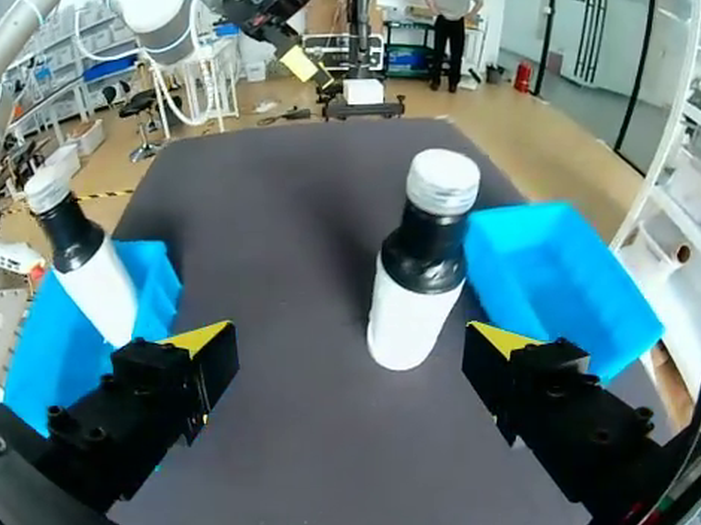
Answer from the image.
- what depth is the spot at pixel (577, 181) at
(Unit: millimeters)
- 1892 mm
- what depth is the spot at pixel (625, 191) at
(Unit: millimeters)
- 1836 mm
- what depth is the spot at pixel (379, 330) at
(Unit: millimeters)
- 252 mm
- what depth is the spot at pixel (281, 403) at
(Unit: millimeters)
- 259 mm
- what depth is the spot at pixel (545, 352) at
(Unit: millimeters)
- 76 mm
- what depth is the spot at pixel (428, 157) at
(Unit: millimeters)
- 166 mm
